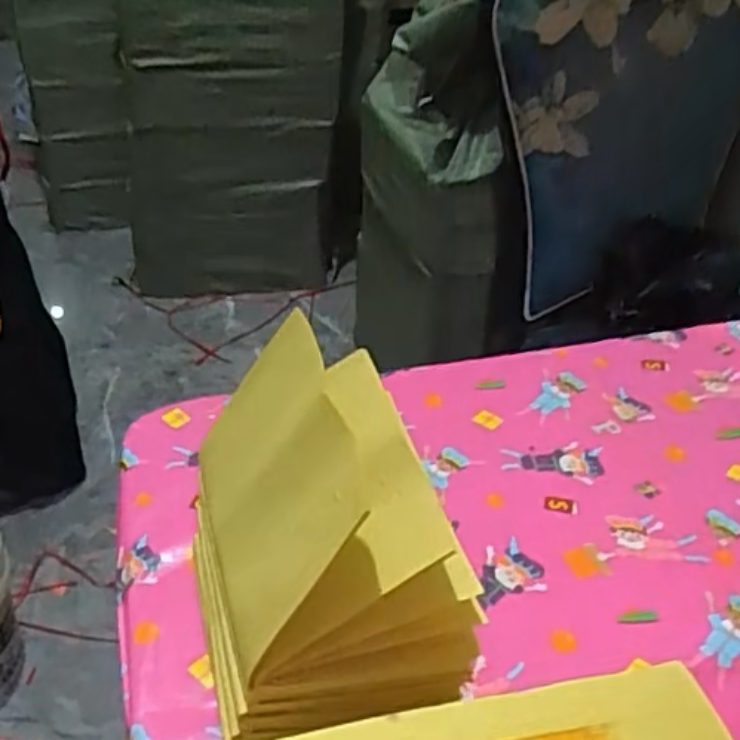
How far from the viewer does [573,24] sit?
1.082 m

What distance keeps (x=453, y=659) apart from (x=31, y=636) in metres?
1.187

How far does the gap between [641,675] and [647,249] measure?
100.7 cm

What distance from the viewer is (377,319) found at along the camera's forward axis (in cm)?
154.5

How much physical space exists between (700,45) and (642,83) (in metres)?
0.084

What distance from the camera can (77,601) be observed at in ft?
4.817

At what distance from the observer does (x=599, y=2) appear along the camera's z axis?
109.2 cm

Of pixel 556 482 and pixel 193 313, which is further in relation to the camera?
pixel 193 313

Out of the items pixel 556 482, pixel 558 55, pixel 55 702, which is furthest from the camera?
pixel 55 702

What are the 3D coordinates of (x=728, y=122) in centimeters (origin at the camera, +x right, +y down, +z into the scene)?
(49.2, -34.1, 122.0)

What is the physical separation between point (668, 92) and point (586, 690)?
1008 mm

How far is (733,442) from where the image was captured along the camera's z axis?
0.682 metres

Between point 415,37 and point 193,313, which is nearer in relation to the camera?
point 415,37

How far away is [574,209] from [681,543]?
2.485 ft

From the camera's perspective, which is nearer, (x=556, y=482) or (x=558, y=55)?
(x=556, y=482)

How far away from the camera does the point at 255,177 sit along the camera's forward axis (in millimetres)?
2090

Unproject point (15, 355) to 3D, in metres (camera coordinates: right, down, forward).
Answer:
(-0.695, -0.029, 1.620)

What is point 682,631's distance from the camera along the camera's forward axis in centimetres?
53.7

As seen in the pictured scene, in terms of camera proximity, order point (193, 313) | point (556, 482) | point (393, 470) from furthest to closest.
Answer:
point (193, 313), point (556, 482), point (393, 470)

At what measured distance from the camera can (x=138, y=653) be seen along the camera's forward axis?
1.694ft

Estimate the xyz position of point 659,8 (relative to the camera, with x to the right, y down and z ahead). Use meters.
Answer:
(0.365, -0.459, 1.117)

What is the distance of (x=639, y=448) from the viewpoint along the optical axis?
67.5 centimetres

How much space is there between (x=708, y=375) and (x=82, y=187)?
2.142 m
